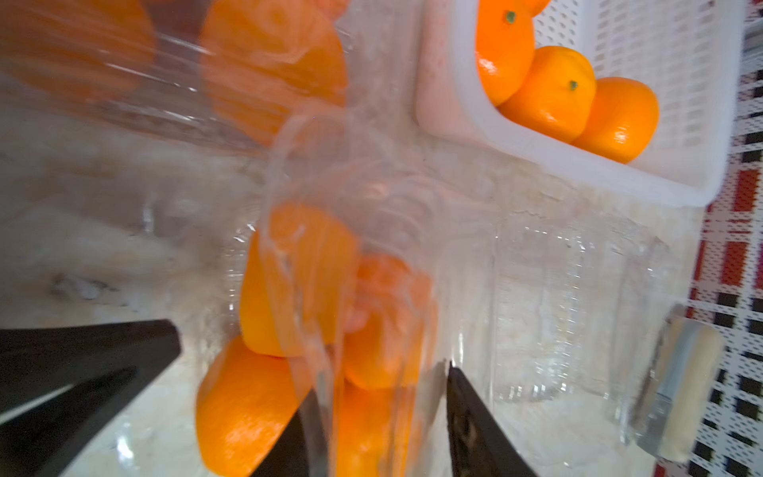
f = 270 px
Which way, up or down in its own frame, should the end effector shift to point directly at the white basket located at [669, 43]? up
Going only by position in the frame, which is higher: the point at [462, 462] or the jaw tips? the jaw tips
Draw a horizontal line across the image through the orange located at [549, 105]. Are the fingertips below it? yes
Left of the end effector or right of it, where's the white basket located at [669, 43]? right
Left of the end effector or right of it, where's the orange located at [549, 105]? right
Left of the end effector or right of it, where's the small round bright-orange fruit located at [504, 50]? right
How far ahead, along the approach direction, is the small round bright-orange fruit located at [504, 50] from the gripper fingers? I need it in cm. approx. 15.4 centimeters
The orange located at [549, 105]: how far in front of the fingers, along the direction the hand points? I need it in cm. approx. 16.1 centimeters
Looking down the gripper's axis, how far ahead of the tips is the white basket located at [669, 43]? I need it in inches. approx. 8.5 inches
